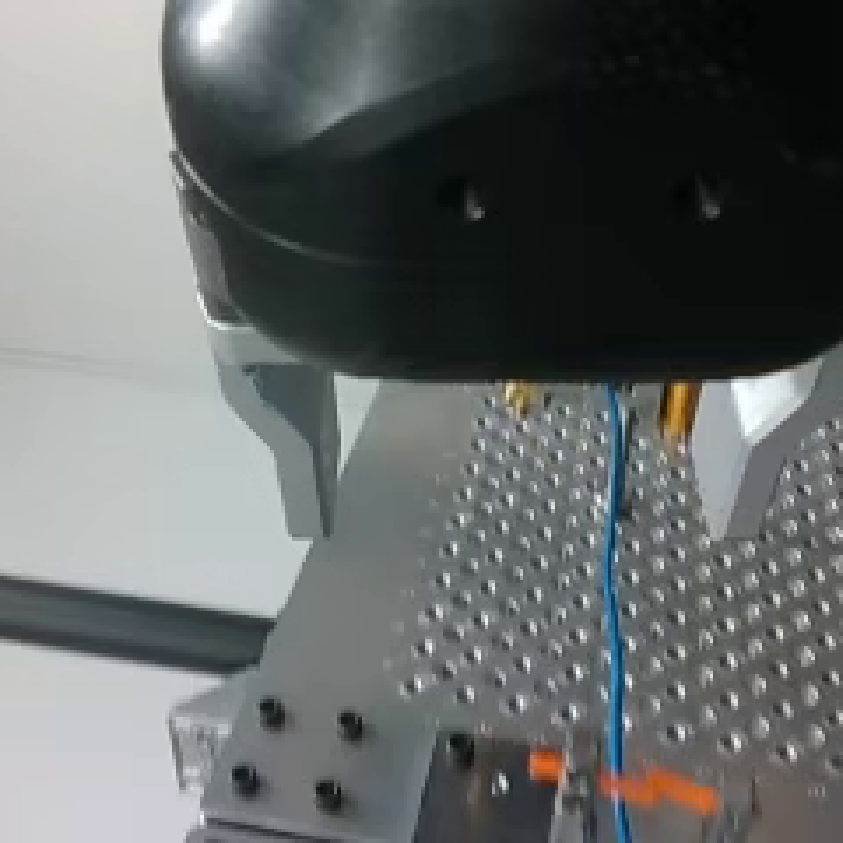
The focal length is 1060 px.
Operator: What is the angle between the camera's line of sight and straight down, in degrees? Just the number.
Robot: 54
